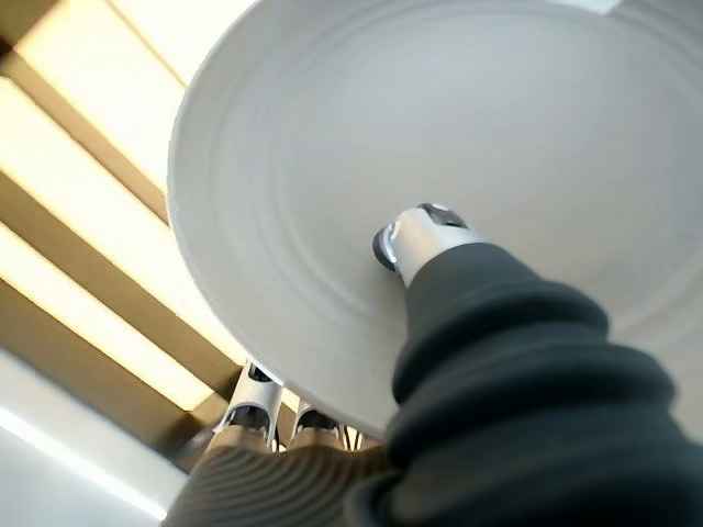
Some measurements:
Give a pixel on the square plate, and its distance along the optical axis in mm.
There isn't a square plate in this view.

